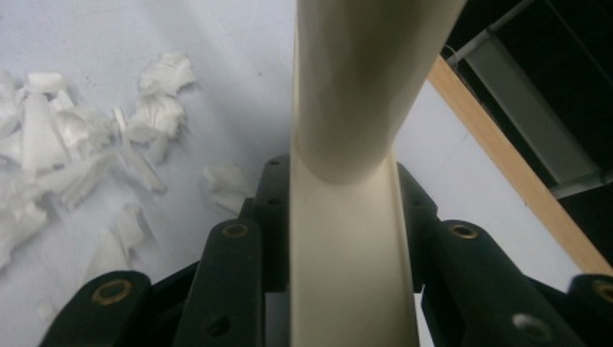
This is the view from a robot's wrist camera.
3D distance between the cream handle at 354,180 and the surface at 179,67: 0.12 meters.
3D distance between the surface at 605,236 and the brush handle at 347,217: 1.75 meters.
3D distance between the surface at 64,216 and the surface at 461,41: 1.60 meters.
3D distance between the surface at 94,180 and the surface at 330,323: 0.11 meters.
